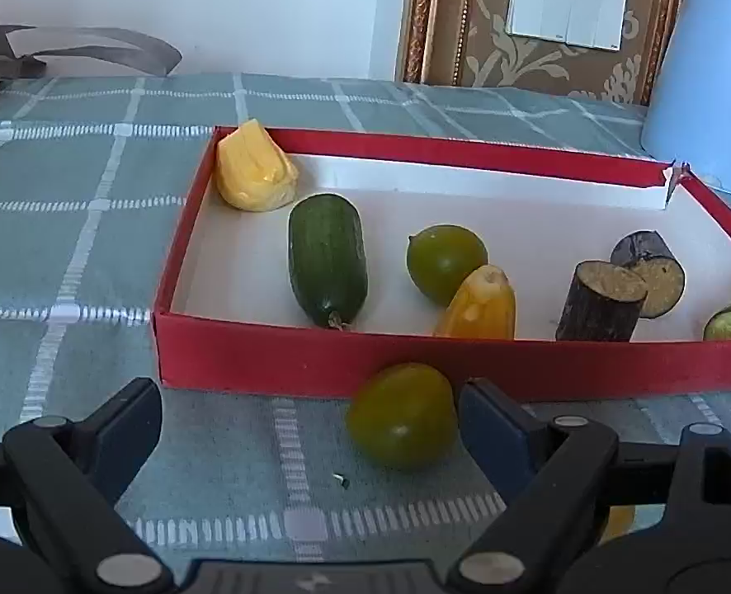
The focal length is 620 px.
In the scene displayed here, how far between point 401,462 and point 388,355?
3.7 centimetres

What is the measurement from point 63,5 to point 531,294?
0.633 meters

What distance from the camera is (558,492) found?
8.1cm

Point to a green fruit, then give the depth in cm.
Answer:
(402, 416), 18.8 cm

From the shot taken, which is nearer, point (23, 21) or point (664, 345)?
point (664, 345)

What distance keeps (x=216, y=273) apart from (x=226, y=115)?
0.234 m

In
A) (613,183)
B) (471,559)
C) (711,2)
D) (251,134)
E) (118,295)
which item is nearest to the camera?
(471,559)

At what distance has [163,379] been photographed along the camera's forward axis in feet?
0.697

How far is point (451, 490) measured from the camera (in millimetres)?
198

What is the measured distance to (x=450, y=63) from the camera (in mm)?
679

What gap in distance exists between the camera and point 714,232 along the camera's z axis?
35.2 centimetres

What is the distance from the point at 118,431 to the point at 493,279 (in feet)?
0.493

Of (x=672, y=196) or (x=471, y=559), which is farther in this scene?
(x=672, y=196)

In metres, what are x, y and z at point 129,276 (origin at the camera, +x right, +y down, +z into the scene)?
(-0.107, -0.008, 0.268)

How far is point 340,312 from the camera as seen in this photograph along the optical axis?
0.237 m

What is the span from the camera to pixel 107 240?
0.952 feet

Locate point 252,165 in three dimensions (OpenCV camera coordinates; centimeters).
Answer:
(-6.0, -6.9, 31.8)

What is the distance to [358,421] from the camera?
0.192 meters
